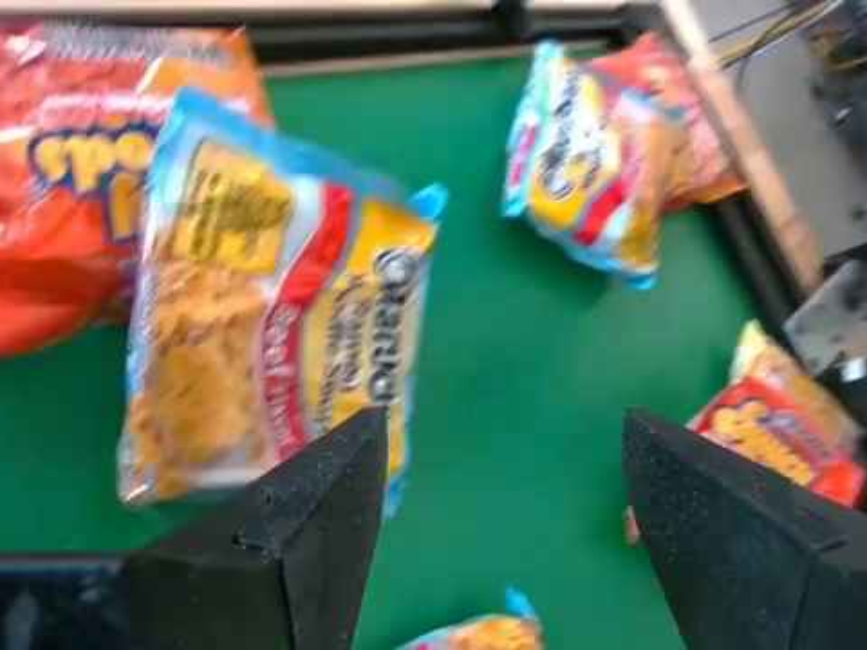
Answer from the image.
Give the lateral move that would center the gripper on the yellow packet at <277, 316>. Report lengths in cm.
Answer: left: 7.1 cm
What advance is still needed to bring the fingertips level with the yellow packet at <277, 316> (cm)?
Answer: 9.5 cm
